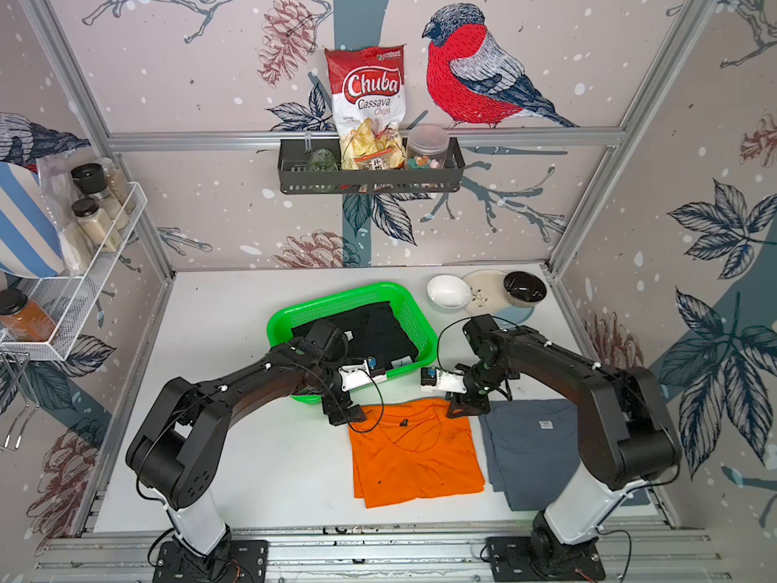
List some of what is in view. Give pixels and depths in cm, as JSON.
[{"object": "clear plastic jar", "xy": [428, 143], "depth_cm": 83.9}, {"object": "black bowl", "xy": [522, 289], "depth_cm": 113.0}, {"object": "red cassava chips bag", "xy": [371, 136], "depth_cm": 84.0}, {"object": "green glass object", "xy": [322, 158], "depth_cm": 91.6}, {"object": "white small bowl", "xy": [449, 291], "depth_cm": 113.0}]
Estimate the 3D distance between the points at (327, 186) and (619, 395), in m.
0.66
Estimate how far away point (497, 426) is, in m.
0.90
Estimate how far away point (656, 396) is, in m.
0.50
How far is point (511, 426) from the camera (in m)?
0.90
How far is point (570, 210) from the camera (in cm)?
115.1
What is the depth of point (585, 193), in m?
1.07
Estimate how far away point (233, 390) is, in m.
0.53
